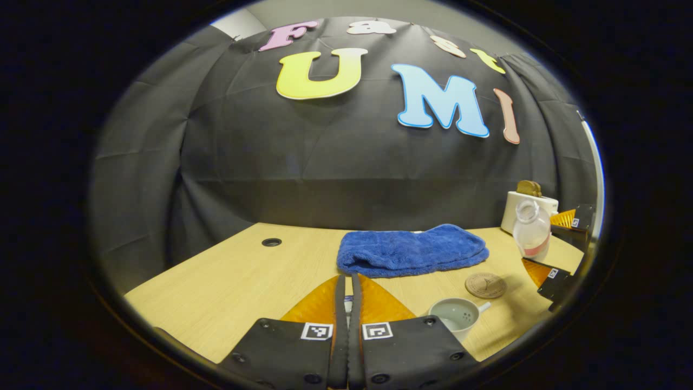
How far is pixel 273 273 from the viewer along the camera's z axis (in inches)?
11.54

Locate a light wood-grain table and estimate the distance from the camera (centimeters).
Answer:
(233, 281), 24.5 centimeters

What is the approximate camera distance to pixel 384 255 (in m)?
0.340

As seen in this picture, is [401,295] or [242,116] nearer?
[401,295]

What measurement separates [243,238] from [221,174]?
331 mm

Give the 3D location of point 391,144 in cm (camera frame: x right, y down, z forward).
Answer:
(14.0, -19.3, 50.6)

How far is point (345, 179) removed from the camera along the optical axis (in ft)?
1.768

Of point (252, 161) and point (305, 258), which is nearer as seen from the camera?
point (305, 258)

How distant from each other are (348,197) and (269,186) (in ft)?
0.919

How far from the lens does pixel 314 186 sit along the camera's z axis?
0.551m

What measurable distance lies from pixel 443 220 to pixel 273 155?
2.108ft

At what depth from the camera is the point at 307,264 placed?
340 millimetres

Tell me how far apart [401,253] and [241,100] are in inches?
31.45

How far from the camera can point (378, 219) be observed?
559 millimetres

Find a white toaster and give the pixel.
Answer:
[511, 210]

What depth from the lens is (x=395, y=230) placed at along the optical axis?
1.851 ft

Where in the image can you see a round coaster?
[485,285]

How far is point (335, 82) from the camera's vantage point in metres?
0.462

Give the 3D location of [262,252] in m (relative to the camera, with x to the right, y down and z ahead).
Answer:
(-0.211, 0.151, 0.382)

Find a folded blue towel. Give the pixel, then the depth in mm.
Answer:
(411, 250), 334 mm

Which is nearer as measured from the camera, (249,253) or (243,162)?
(249,253)
